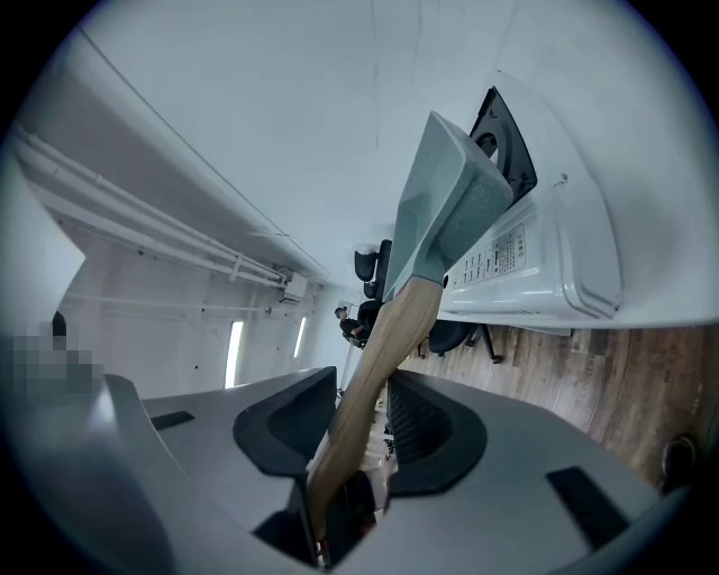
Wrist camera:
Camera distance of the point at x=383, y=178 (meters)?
0.771
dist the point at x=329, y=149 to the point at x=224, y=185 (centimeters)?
106.9
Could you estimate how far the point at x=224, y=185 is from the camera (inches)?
40.9
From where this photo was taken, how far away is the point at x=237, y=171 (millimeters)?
854
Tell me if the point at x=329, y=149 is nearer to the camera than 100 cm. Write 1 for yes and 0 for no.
1
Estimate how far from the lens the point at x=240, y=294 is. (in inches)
122.0
